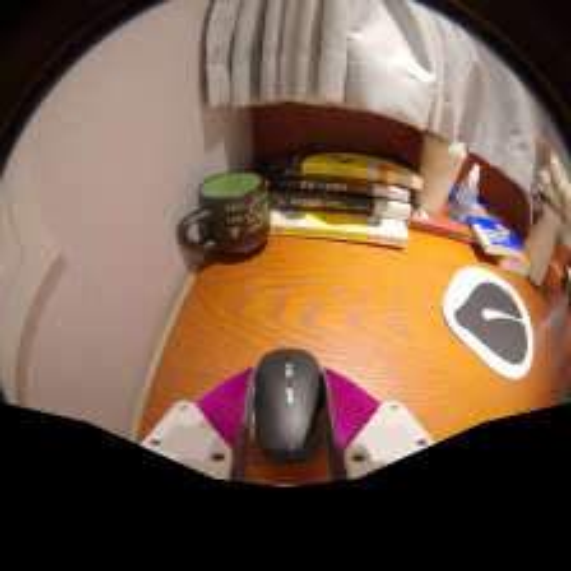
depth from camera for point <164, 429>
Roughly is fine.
Approximately 71 mm
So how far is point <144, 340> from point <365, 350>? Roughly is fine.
Approximately 229 mm
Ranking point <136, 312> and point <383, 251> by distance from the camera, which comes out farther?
Point <383, 251>
